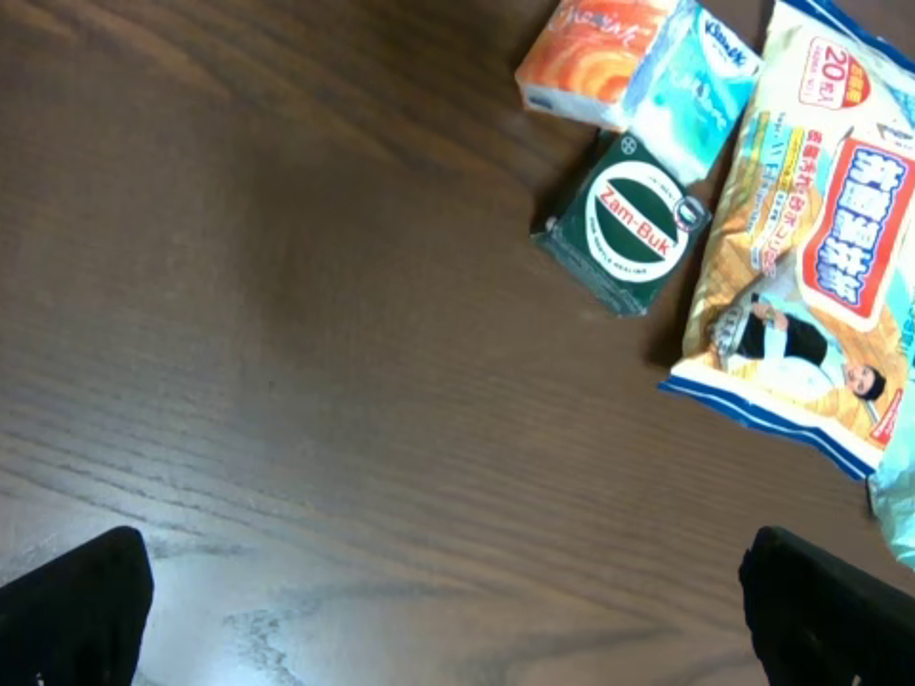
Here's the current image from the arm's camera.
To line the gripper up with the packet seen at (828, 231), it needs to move 19.0 cm right.
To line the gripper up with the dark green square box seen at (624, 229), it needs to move 8.5 cm right.
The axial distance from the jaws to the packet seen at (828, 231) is 22.4 cm.
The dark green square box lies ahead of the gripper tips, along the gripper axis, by 20.9 cm.
